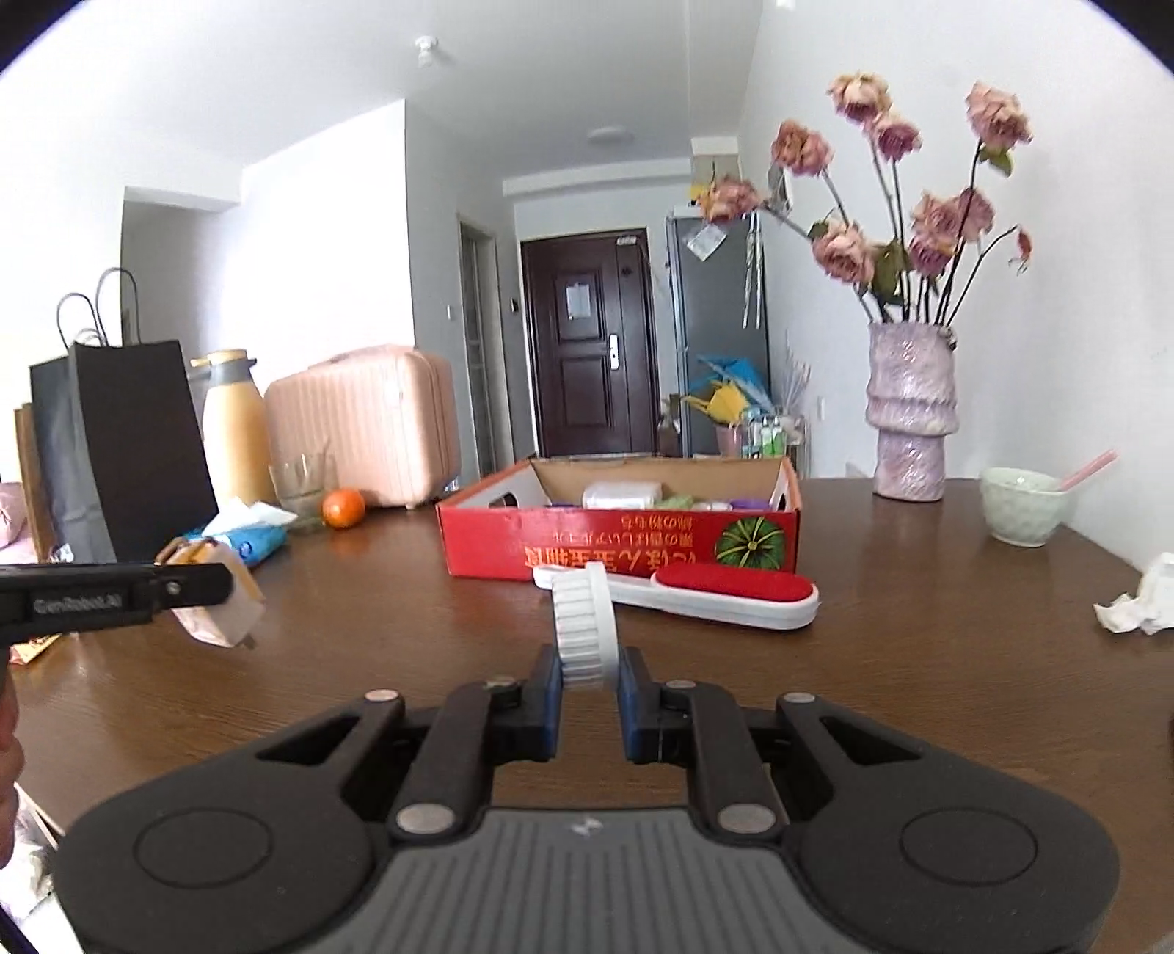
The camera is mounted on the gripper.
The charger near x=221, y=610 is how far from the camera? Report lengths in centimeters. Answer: 18.2 cm
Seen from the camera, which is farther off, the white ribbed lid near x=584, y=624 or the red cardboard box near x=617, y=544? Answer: the red cardboard box
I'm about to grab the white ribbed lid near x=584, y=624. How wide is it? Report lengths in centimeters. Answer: 1.5 cm
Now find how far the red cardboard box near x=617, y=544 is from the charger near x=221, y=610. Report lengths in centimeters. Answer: 32.5 cm
